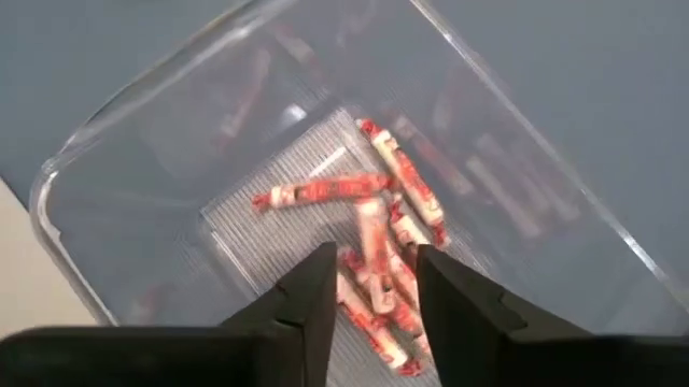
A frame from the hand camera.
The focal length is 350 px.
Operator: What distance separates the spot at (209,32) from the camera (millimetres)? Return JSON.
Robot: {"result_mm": 231}
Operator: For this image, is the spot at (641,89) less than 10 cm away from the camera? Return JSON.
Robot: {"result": false}
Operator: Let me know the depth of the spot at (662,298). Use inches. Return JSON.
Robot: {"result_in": 8.6}
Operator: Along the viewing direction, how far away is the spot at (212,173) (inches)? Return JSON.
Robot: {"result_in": 8.6}
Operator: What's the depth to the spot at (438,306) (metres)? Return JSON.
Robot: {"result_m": 0.086}
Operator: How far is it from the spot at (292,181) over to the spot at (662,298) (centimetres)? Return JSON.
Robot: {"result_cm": 24.5}
